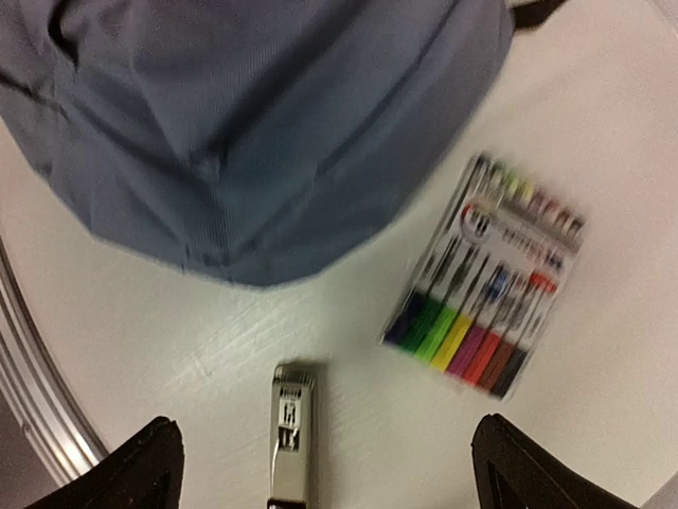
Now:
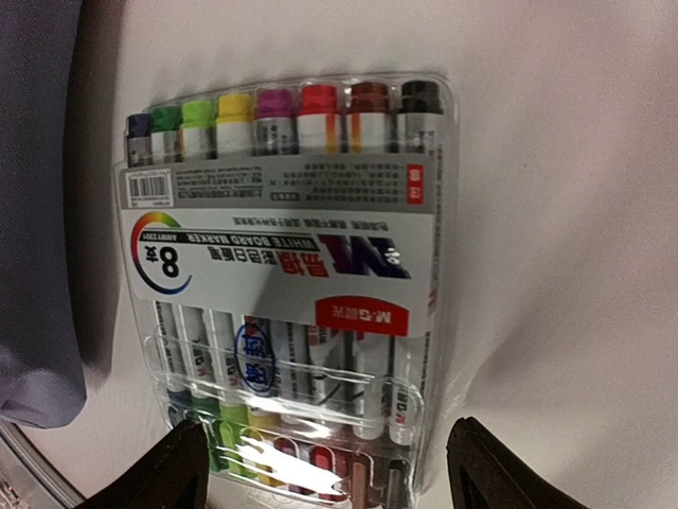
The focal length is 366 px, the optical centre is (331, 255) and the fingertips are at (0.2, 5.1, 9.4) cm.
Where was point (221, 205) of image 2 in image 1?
[517, 218]
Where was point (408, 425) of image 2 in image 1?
[527, 340]
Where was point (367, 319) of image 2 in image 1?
[543, 285]
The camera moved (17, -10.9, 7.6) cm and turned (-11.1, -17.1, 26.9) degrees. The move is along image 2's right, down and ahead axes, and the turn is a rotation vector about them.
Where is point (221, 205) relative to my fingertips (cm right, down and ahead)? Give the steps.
Same point in image 1: (517, 218)
Lens distortion: too large to triangulate
Depth by eye ≈ 9.0 cm
Right of the camera = (x − centre x) × depth ÷ focal length = (221 − 331) × 9.0 ÷ 366 = -2.7 cm
Down from the camera = (y − centre y) × depth ÷ focal length = (205 − 255) × 9.0 ÷ 366 = -1.2 cm
From the fingertips = (right, down, depth) − fingertips = (-2.7, -1.2, 9.0) − (0.2, 5.1, 9.4) = (-2.9, -6.3, -0.4) cm
Between the fingers? no
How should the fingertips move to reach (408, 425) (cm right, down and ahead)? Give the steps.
Same point in image 1: (527, 340)
Lens distortion: too large to triangulate
Depth by eye ≈ 9.7 cm
Right of the camera ≈ 2.2 cm
Down from the camera ≈ 5.0 cm
From the fingertips = (right, down, depth) − fingertips = (2.2, 5.0, 9.7) − (0.2, 5.1, 9.4) = (2.0, -0.1, 0.3) cm
Between the fingers? maybe
